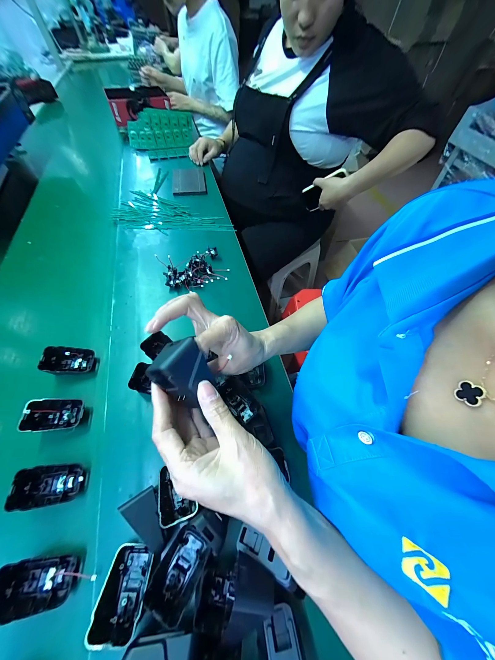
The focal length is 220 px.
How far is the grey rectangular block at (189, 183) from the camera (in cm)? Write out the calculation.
Endpoints: (172, 181), (205, 181)
True size ≈ 10.9 cm
Size in pixels = 205 − 172 = 33 px
Distance = focal length × true size / size in pixels = 220 × 10.9 / 33 = 72.7 cm
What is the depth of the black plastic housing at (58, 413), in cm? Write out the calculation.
Endpoints: (20, 417), (90, 412)
True size ≈ 10.3 cm
Size in pixels = √((90 − 20)² + (417 − 412)²) = 70 px
Distance = focal length × true size / size in pixels = 220 × 10.3 / 70 = 32.4 cm
